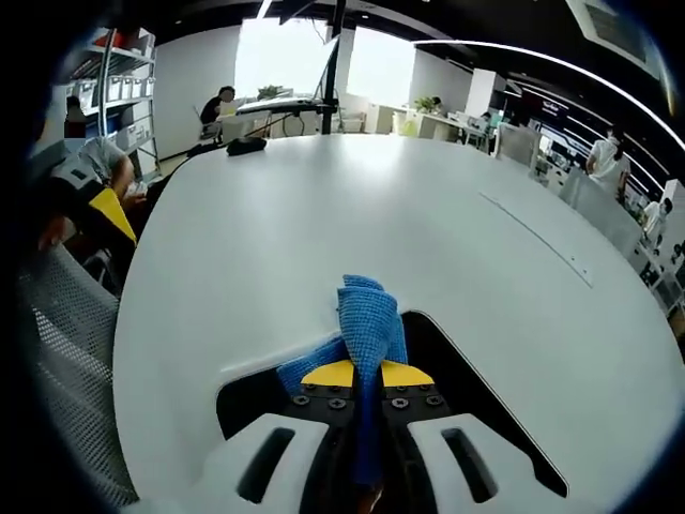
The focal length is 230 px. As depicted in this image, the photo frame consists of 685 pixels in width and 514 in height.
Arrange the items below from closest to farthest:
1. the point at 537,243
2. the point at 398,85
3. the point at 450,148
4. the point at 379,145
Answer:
the point at 537,243
the point at 379,145
the point at 450,148
the point at 398,85

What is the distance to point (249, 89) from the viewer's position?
2.79 m

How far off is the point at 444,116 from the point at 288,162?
16.482 ft

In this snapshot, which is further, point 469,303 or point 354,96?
point 354,96

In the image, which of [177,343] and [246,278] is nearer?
[177,343]

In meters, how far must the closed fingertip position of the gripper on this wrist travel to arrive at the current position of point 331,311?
0.05

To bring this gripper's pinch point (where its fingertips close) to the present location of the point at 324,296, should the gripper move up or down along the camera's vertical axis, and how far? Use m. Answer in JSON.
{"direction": "up", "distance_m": 0.028}

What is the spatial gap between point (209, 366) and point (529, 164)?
2.15 m

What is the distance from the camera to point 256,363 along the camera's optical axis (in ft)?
0.40

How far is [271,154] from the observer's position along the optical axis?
0.43 meters

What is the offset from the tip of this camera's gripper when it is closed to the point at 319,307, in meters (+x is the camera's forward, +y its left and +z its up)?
(0.034, 0.038, 0.021)

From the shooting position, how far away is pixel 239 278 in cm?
17.2

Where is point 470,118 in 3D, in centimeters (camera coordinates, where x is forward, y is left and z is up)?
(322.7, -214.7, 267.1)

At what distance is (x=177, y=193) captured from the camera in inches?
11.23

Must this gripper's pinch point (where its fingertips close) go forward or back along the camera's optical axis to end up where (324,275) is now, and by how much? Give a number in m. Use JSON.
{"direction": "forward", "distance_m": 0.059}

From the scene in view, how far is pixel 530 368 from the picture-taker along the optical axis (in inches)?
5.04

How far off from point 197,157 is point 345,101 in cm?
474.0

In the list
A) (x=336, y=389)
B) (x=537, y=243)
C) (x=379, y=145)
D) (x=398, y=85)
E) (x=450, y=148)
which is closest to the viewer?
(x=336, y=389)

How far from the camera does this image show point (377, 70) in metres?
3.68

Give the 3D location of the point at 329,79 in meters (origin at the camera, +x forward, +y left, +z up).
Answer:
(0.657, 0.103, 0.693)

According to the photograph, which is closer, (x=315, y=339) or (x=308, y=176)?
(x=315, y=339)

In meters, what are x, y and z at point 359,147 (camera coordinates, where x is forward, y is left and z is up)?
(0.532, -0.008, 0.292)

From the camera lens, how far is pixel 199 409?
9.0 cm

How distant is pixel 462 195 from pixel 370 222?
0.22 metres

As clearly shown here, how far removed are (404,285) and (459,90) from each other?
645.4 cm

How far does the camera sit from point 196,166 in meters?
0.38

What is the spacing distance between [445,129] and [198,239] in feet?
14.31
